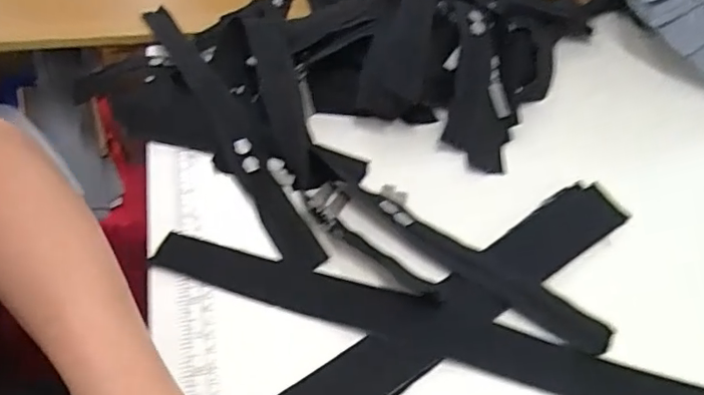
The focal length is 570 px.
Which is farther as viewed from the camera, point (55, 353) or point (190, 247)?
point (190, 247)

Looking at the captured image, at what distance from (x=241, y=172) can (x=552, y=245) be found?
230 millimetres

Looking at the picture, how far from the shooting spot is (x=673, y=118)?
0.568 meters

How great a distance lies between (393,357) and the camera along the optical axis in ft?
1.099

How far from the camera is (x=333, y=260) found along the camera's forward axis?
0.384m

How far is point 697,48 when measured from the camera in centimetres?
55.1

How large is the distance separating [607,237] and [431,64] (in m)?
0.197

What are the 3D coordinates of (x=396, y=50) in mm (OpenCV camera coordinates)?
(36, -125, 501)

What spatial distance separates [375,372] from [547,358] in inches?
4.02

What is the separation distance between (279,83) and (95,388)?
29.8 cm

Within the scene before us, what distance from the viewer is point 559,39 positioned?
597mm

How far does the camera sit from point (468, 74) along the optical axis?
508mm

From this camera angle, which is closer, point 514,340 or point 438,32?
point 514,340

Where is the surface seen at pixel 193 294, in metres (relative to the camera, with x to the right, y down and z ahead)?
(-0.104, 0.063, 0.359)

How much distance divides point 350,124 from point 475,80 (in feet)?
0.367

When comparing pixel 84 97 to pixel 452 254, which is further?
pixel 84 97

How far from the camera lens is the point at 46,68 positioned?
67.9cm

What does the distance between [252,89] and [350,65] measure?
0.089 meters

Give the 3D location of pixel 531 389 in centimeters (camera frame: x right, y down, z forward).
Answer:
(10.0, 11.0, 33.7)

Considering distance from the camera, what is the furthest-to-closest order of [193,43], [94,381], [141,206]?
[141,206] > [193,43] > [94,381]

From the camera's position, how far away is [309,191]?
43.0cm

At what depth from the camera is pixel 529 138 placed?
49.2 centimetres

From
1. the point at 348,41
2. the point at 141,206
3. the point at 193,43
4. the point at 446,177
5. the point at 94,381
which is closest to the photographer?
the point at 94,381
